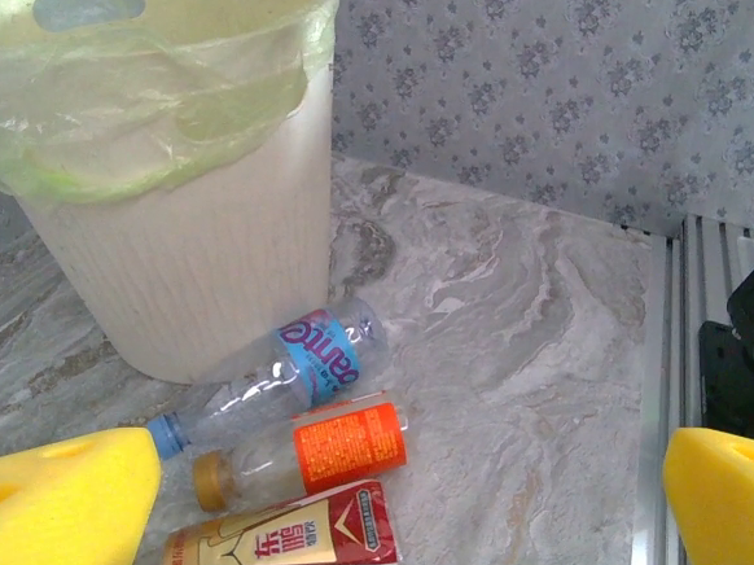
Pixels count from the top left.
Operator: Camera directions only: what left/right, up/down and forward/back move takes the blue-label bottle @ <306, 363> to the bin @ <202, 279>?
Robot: left 6.7 cm / up 6.7 cm / back 3.8 cm
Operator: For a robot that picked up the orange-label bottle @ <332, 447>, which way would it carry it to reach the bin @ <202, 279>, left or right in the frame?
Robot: left
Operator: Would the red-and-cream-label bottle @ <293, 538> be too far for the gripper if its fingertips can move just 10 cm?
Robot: yes
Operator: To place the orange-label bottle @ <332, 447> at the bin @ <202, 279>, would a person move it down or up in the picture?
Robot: up
